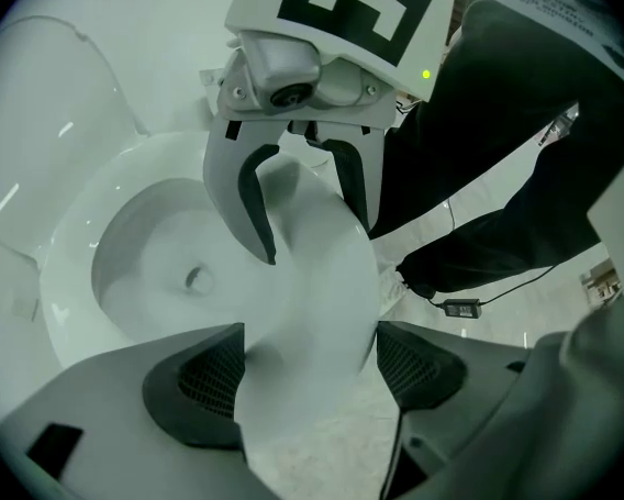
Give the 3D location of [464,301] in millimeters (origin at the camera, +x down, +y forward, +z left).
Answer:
(169, 407, -484)

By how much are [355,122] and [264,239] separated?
104mm

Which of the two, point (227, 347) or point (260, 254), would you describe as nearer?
point (227, 347)

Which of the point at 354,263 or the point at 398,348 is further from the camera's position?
the point at 354,263

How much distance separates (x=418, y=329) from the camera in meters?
0.067

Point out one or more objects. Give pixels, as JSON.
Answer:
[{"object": "lid", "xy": [33, 140]}, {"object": "bowl", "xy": [160, 260]}]

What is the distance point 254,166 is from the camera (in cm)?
9.3

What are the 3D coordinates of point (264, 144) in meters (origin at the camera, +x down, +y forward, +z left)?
(-0.059, 0.081, 0.027)

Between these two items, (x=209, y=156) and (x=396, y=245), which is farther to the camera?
(x=396, y=245)

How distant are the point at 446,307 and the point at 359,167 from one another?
24.13 inches

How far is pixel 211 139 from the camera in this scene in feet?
0.247

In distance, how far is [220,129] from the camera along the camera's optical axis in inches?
2.84

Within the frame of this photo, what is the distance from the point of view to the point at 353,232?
117 millimetres

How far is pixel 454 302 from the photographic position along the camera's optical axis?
17.23 inches

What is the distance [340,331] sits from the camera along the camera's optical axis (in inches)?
3.57

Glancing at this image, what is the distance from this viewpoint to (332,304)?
99mm

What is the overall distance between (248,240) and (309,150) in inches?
31.62

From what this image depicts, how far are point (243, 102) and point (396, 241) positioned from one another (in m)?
0.765
